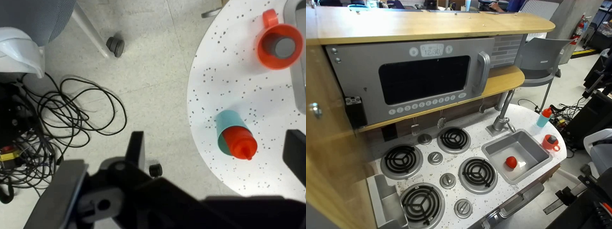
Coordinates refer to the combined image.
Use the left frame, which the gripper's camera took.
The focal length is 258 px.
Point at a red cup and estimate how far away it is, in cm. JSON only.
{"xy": [277, 64], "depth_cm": 33.1}
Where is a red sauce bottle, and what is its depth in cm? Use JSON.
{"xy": [240, 142], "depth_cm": 31.7}
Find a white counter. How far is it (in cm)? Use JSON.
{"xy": [214, 84], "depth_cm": 38.7}
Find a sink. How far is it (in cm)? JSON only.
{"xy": [300, 89], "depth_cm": 37.6}
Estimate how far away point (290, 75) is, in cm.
37.3
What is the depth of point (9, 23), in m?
0.501
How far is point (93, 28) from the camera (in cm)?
83.8
